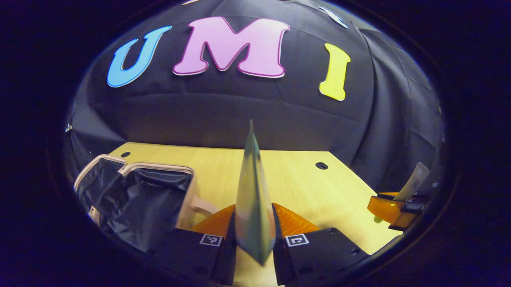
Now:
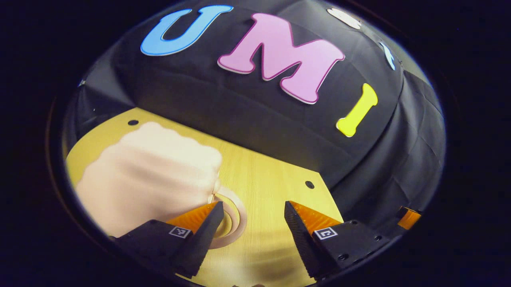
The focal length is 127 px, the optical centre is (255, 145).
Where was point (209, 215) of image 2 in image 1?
on the gripper
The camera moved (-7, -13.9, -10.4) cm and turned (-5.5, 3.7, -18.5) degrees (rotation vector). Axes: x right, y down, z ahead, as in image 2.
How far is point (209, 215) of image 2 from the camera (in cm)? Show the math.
In image 1: it moves with the camera, so can't triangulate
Estimated depth ≈ 9.5 cm
